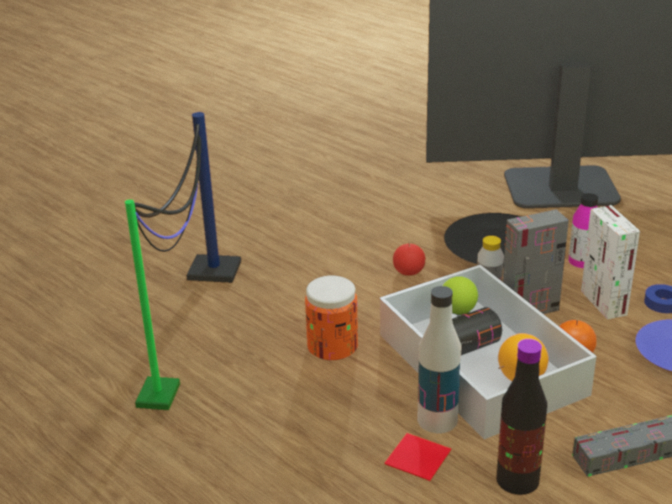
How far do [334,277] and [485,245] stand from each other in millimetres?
291

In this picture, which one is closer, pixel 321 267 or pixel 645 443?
pixel 645 443

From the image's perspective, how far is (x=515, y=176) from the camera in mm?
2176

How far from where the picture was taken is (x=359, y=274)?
1.88 meters

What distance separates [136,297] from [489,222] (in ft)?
2.30

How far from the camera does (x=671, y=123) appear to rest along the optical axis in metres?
2.07

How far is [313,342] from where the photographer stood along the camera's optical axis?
1651 millimetres

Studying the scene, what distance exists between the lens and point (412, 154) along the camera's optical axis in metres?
2.31

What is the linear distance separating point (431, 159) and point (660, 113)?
18.47 inches

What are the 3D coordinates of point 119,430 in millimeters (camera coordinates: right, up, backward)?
(-324, -268, -1530)

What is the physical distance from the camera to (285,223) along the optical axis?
2053mm

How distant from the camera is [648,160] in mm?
2249

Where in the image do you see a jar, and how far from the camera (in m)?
(331, 317), 1.611 m

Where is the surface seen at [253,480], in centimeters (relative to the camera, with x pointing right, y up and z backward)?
(-11.6, -32.0, -143.3)

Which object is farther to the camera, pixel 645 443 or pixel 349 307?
pixel 349 307

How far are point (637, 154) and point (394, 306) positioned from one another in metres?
0.73

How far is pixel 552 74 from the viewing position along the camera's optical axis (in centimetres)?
201.0

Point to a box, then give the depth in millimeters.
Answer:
(536, 258), 1687 millimeters

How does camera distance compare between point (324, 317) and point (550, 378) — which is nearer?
point (550, 378)
